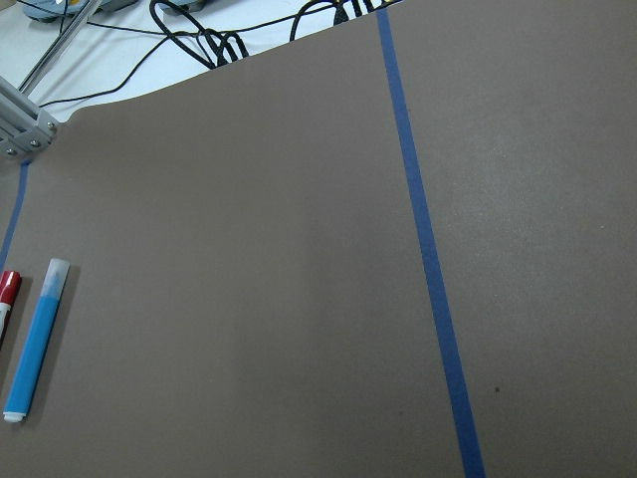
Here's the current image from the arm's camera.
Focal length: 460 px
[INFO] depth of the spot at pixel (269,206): 365 mm
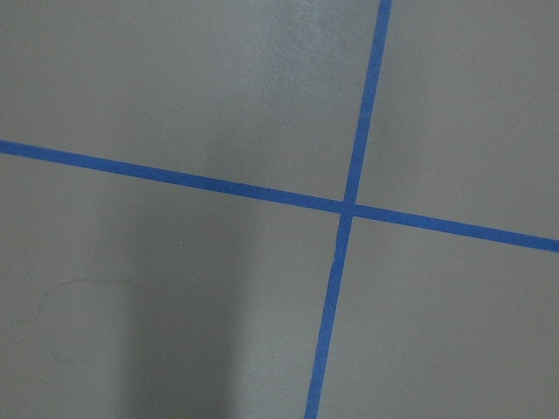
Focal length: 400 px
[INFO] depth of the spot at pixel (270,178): 331 mm
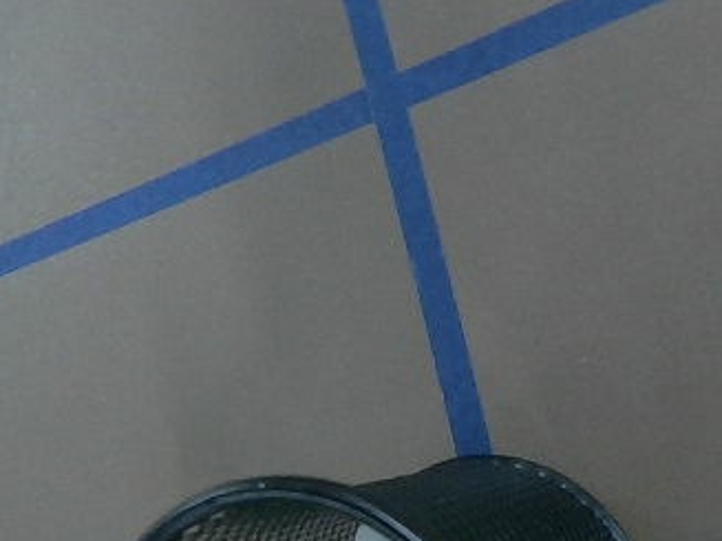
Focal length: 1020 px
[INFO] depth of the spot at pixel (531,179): 258 mm
